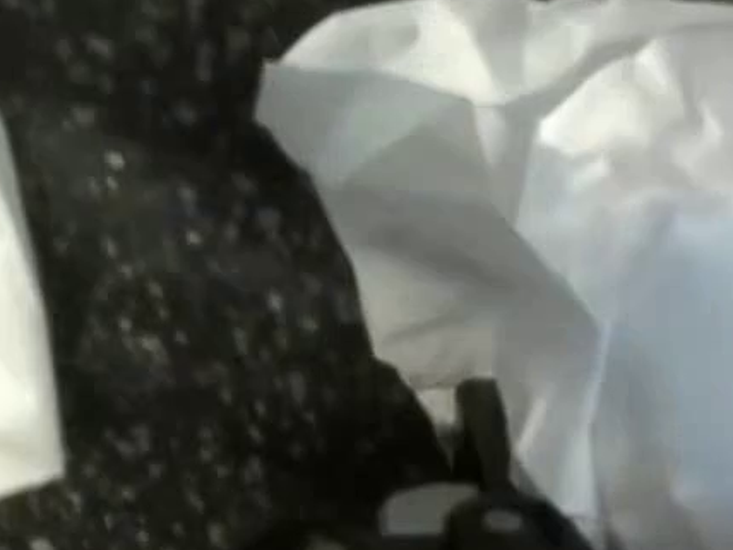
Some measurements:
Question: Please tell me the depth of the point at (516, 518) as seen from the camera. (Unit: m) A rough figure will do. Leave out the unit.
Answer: 0.13

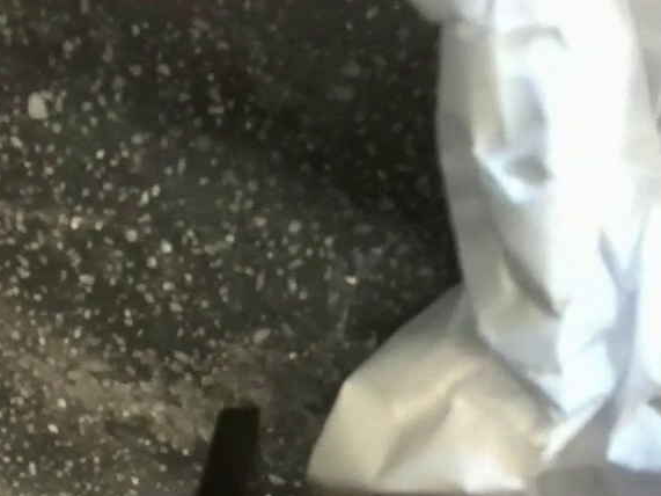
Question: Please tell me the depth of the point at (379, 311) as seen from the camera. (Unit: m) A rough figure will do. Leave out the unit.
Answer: 0.17

